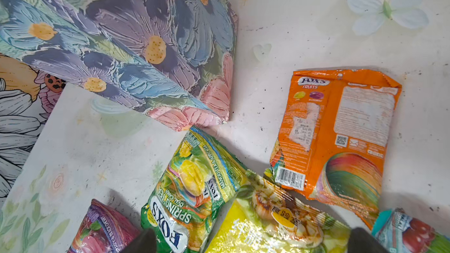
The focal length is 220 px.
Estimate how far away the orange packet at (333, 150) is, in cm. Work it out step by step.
True size ≈ 15.6 cm
Edges: (319, 201), (356, 70)
Apparent size = √((356 - 319)² + (201 - 70)²) = 136 px
Depth = focal length · true size / apparent size = 220 · 15.6 / 136 = 25.2 cm
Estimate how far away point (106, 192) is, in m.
0.387
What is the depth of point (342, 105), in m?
0.252
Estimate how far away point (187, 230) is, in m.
0.273
